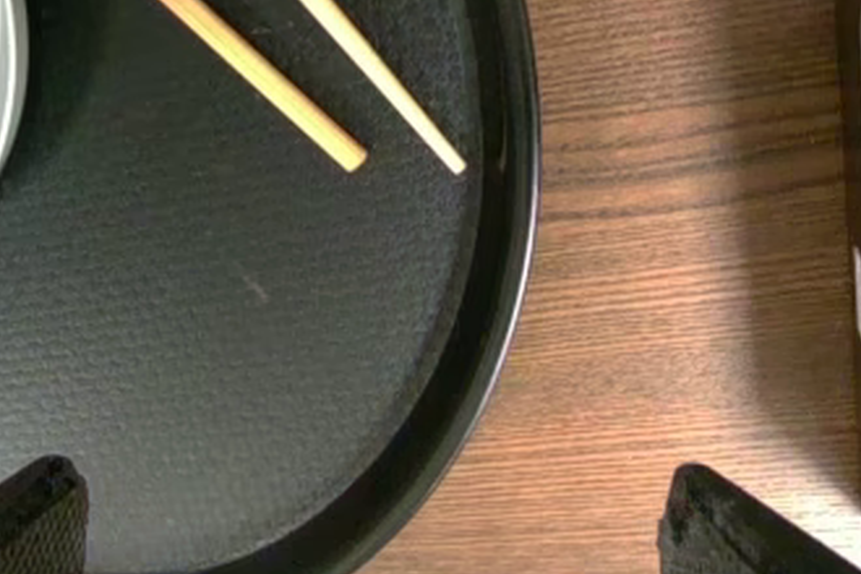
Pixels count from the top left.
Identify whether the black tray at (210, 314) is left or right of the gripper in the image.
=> Left.
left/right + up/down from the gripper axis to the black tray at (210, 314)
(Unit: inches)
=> Left 2.0 in, down 3.0 in.
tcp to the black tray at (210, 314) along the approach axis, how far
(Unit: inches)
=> 6.2 in.
